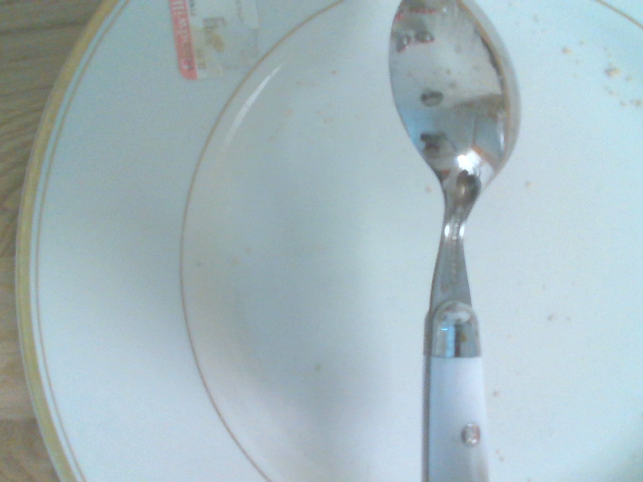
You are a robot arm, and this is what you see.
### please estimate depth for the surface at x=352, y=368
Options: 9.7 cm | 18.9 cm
18.9 cm

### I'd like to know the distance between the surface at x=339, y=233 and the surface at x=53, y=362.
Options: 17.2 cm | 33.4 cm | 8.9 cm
8.9 cm

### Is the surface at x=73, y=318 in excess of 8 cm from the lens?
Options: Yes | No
Yes

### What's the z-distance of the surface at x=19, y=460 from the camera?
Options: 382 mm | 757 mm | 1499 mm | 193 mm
193 mm

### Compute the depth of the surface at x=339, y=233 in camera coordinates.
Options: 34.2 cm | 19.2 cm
19.2 cm

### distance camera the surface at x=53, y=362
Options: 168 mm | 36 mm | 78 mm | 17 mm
168 mm

